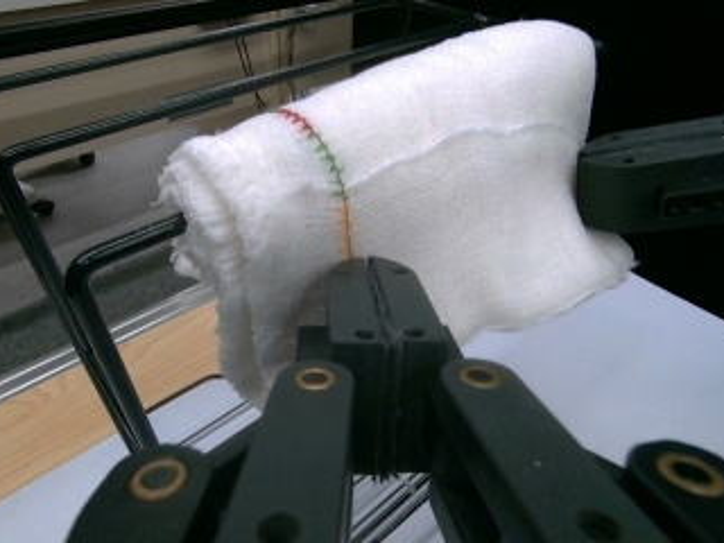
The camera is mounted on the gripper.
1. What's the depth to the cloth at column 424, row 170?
roughly 135 millimeters
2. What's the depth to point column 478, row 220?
roughly 147 millimeters
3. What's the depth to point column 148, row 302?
roughly 1274 millimeters
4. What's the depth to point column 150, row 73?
roughly 1224 millimeters
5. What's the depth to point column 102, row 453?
roughly 321 millimeters
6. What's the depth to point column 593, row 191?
roughly 152 millimeters
